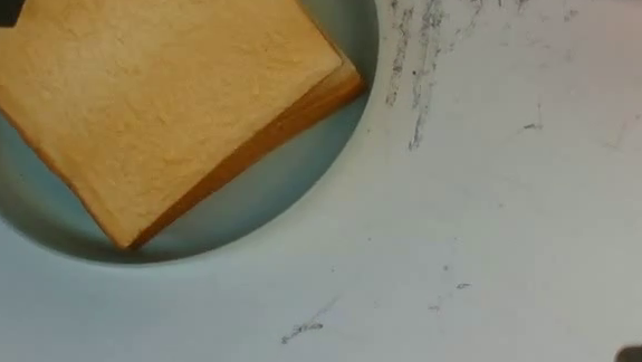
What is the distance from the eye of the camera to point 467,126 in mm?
407

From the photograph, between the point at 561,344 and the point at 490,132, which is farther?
the point at 490,132

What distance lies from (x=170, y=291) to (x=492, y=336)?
0.129m

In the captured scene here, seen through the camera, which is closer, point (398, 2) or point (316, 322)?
point (316, 322)

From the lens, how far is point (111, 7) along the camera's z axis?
0.387 m

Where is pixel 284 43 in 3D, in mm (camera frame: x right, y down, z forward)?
(-14, -54, 395)

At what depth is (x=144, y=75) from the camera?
39.3 cm

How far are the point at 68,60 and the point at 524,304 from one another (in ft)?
0.641

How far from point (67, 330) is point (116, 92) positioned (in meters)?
0.098

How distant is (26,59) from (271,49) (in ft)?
0.308

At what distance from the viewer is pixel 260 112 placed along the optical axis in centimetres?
39.3

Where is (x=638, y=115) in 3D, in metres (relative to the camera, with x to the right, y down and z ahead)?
(0.123, -0.025, 0.393)

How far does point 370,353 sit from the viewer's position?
0.377 m

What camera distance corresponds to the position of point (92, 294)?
41.2cm

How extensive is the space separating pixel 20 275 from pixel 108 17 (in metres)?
0.116

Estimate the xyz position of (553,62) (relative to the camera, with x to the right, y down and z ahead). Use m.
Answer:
(0.094, -0.048, 0.411)

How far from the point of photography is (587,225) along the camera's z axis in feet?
1.244

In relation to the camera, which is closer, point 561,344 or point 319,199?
point 561,344

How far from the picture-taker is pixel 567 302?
36.9 cm

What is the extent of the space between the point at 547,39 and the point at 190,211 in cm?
16.2

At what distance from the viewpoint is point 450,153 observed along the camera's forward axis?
1.324 ft
